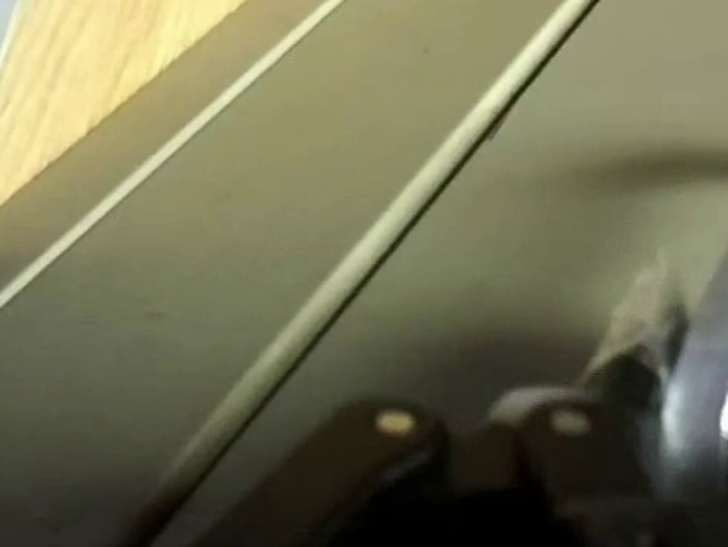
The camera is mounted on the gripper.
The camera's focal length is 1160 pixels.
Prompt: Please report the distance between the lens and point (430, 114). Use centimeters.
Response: Approximately 28.7 centimeters.

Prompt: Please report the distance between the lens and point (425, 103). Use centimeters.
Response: Approximately 29.3 centimeters.

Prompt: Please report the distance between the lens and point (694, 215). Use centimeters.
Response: Approximately 22.2 centimeters.

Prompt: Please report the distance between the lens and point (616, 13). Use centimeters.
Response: Approximately 30.6 centimeters.

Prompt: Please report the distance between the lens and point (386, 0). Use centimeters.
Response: Approximately 35.9 centimeters.

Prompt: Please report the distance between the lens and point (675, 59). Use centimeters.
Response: Approximately 27.4 centimeters.

